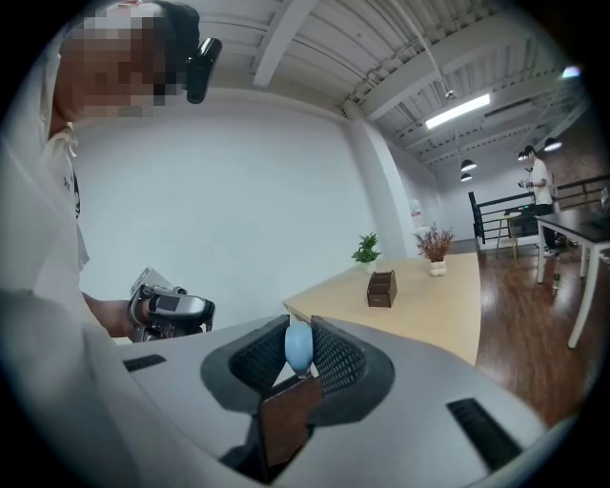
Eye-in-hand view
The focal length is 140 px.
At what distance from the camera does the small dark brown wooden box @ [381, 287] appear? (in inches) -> I'd say 22 inches.
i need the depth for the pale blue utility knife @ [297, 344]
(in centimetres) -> It's roughly 9 centimetres from the lens.
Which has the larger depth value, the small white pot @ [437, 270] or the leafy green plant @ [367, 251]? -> The leafy green plant is further.
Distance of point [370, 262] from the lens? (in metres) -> I'd estimate 1.00 metres.
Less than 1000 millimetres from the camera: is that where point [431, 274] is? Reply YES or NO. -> YES
